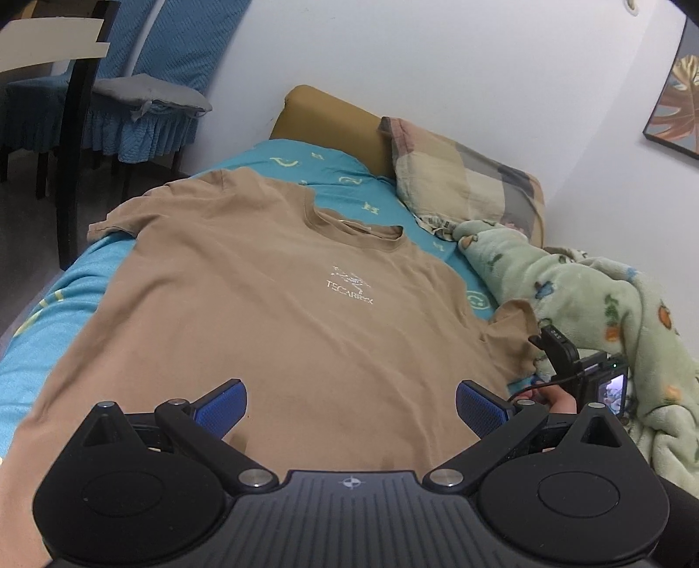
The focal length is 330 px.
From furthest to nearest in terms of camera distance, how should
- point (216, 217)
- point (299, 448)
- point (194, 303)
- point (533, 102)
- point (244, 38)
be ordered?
point (533, 102), point (244, 38), point (216, 217), point (194, 303), point (299, 448)

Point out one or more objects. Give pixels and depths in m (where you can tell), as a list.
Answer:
- fluffy green printed blanket (612, 314): 0.443 m
- checked pillow (468, 183): 0.916 m
- tan T-shirt (262, 305): 0.306 m
- blue bed sheet (57, 314)
- mustard cushion (323, 113): 0.919 m

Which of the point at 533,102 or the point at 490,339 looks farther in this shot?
the point at 533,102

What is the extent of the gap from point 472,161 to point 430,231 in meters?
0.363

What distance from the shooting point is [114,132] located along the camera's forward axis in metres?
0.627

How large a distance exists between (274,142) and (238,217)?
55.0 centimetres

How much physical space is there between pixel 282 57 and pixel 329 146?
1.381ft

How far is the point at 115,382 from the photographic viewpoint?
170mm

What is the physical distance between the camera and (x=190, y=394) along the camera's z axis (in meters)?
0.200

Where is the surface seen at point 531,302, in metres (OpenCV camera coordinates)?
(0.342, -0.003, 0.552)

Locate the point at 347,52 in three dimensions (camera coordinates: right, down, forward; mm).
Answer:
(-17, -884, 888)

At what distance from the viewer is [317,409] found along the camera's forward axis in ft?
0.778

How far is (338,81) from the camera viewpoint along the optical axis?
0.954 metres

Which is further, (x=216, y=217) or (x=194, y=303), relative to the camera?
(x=216, y=217)

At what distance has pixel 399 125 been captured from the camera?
0.893m

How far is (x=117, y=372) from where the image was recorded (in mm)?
177

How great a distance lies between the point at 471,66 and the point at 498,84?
124mm

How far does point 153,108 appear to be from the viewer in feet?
2.102
